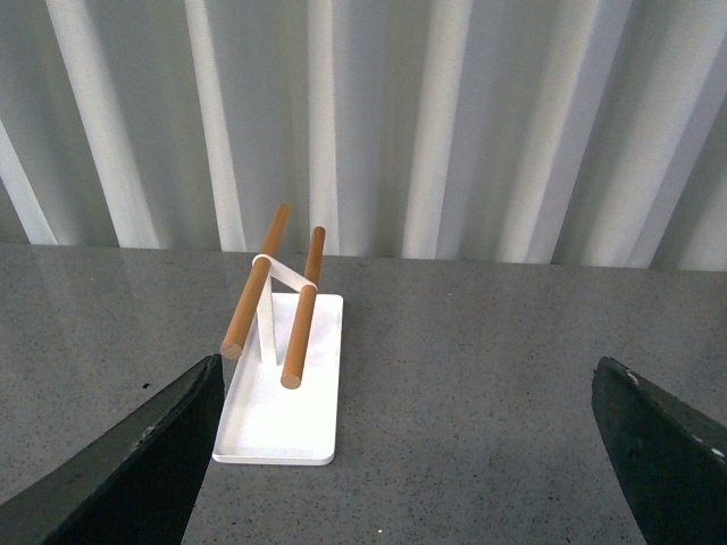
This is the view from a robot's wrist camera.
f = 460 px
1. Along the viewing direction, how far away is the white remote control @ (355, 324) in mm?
I can't tell, because I don't see any white remote control.
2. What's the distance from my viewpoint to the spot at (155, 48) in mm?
Somewhere near 578 mm.
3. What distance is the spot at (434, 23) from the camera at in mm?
About 538 mm from the camera.
